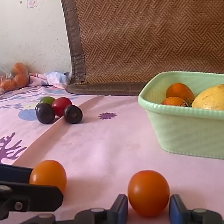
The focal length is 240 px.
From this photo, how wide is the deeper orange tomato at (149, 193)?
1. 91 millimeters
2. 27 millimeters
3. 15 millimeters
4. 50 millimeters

2. 27 millimeters

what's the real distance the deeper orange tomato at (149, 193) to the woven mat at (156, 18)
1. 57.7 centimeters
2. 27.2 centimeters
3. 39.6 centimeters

3. 39.6 centimeters

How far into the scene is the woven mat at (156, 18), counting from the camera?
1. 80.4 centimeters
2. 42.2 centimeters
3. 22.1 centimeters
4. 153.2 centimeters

2. 42.2 centimeters

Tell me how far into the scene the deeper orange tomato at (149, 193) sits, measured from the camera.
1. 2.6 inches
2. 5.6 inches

2. 5.6 inches

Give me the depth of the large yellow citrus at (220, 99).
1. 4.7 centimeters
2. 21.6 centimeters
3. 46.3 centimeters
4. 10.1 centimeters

2. 21.6 centimeters

